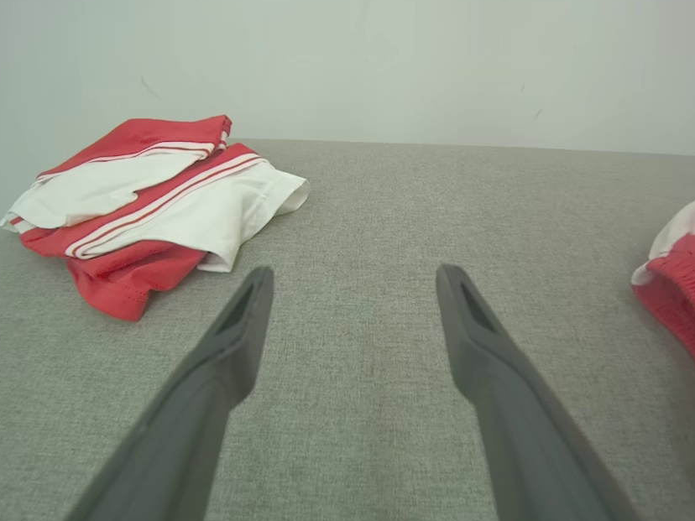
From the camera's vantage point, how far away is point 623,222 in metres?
0.309

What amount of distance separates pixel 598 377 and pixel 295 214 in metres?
0.224

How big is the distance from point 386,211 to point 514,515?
26.8 centimetres

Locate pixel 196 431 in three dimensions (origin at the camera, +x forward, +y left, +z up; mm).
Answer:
(66, 25, -28)

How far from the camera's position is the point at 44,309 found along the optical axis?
0.246 metres

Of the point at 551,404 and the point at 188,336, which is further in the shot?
the point at 188,336

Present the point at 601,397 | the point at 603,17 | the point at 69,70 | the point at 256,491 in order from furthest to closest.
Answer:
the point at 69,70 > the point at 603,17 > the point at 601,397 > the point at 256,491

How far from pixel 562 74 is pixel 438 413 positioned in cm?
58.3

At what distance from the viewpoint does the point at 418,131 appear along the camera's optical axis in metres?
0.631

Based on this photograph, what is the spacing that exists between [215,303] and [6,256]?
185mm

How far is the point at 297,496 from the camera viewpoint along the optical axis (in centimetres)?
16.5

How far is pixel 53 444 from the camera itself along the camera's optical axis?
0.593 feet

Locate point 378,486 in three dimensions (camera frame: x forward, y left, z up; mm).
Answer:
(167, -13, -95)

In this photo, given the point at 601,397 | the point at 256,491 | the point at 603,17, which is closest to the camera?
the point at 256,491

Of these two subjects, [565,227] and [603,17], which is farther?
[603,17]

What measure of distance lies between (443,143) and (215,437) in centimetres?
63.2

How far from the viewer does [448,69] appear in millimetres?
582

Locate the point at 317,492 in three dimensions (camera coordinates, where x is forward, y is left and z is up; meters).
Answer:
(0.166, 0.012, -0.097)

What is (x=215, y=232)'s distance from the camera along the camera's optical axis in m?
0.250

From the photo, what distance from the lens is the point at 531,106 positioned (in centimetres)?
60.5

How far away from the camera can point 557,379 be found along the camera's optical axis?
0.660ft

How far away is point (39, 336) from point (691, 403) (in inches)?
13.75

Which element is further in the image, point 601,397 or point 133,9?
point 133,9
